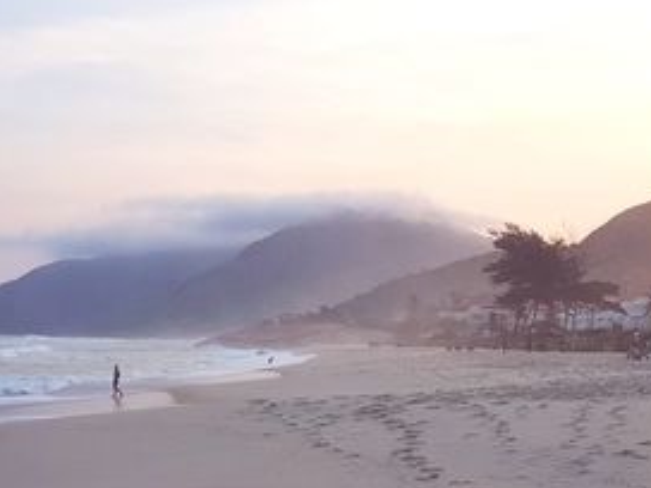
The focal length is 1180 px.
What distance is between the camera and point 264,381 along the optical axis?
36.8 m

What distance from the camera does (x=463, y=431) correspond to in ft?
45.4

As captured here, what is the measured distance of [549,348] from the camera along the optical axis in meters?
68.2

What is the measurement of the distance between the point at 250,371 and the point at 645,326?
133 ft

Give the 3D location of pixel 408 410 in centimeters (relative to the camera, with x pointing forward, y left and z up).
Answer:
(1789, -124, -252)

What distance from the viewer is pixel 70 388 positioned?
1397 inches

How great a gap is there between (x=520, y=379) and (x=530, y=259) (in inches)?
2065

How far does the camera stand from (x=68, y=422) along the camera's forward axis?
20981mm

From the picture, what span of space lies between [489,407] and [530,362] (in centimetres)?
2742

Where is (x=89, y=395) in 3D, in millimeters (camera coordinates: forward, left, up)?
(31042, 6291, -4057)

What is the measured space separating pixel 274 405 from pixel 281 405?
0.89 ft

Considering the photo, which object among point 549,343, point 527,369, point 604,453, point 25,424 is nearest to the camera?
point 604,453

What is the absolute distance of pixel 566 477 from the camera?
9.52m

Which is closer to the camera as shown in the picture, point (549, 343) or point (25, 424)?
point (25, 424)

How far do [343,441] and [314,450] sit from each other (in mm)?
813

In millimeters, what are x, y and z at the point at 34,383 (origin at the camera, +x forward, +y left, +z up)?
(36312, 9100, -4383)

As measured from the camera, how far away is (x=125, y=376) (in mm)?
45149

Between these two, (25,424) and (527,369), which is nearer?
(25,424)

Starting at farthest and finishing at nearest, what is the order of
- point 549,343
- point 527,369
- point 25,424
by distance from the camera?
point 549,343 → point 527,369 → point 25,424

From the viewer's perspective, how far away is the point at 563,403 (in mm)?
17187

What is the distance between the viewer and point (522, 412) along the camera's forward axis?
1590 cm

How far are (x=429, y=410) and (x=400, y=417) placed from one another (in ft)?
3.51
